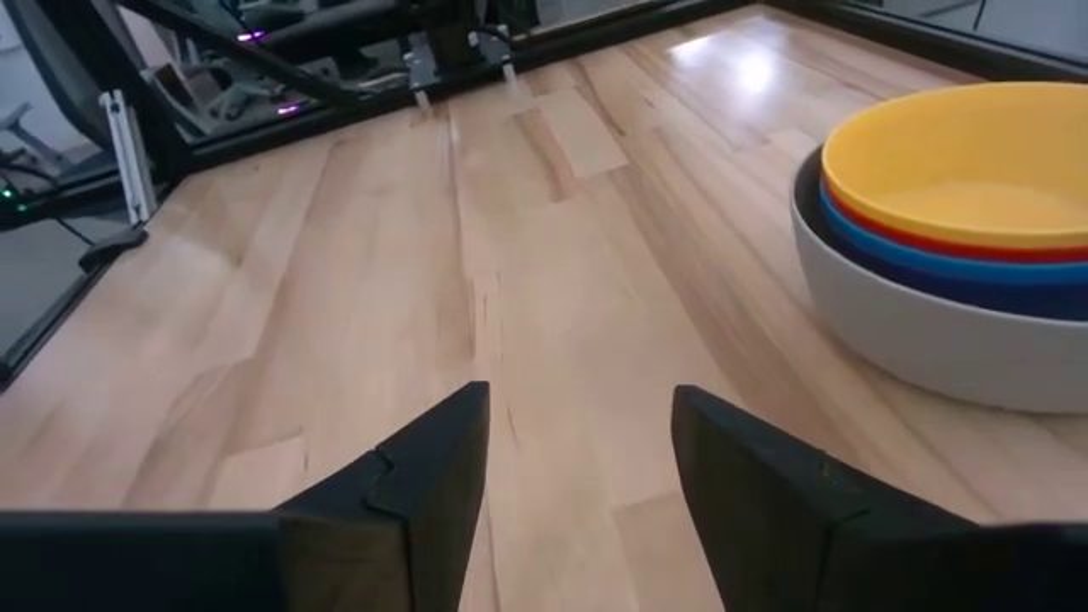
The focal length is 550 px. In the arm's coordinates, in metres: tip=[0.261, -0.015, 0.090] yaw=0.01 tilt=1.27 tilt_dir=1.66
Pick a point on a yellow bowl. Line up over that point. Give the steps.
Yellow bowl: pixel (978, 162)
Going straight down, the gripper lands: below the image
Gap right in the image ≈ 0.170 m
Gap up in the image ≈ 0.149 m
Image right, in the arm's axes = (cos(yaw), sin(yaw)) = (cos(0.01), sin(0.01)) = (1.000, 0.010)
Image up, in the arm's axes = (-sin(yaw), cos(yaw)) = (-0.010, 1.000)
Move = gap right × image right + gap up × image up = 0.170 × (1.000, 0.010) + 0.149 × (-0.010, 1.000) = (0.169, 0.151) m
Goal = tip + move = (0.261, -0.015) + (0.169, 0.151) = (0.430, 0.136) m
Length of the move = √(0.169² + 0.151²) = 0.227 m
Lined up before the move (within 0.02 m)? 0.227 ≥ 0.02, so no
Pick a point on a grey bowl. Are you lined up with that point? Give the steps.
Grey bowl: pixel (952, 347)
Going straight down, the gripper lands: below the image
Gap right in the image ≈ 0.113 m
Gap up in the image ≈ 0.060 m
Image right, in the arm's axes = (cos(yaw), sin(yaw)) = (cos(0.01), sin(0.01)) = (1.000, 0.010)
Image up, in the arm's axes = (-sin(yaw), cos(yaw)) = (-0.010, 1.000)
Move = gap right × image right + gap up × image up = 0.113 × (1.000, 0.010) + 0.060 × (-0.010, 1.000) = (0.112, 0.061) m
Goal = tip + move = (0.261, -0.015) + (0.112, 0.061) = (0.373, 0.046) m
Length of the move = √(0.112² + 0.061²) = 0.128 m
Lined up (within 0.02 m)? 0.128 ≥ 0.02, so no
